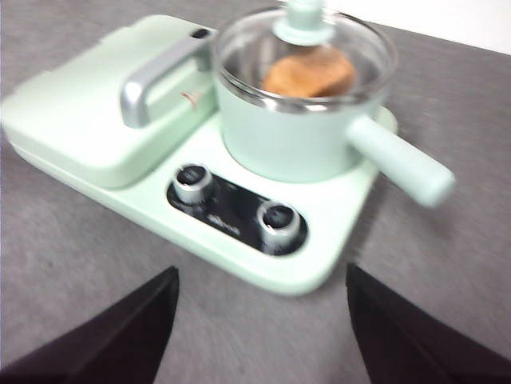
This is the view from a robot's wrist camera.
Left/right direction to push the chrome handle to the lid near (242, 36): right.
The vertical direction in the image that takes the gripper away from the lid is down.
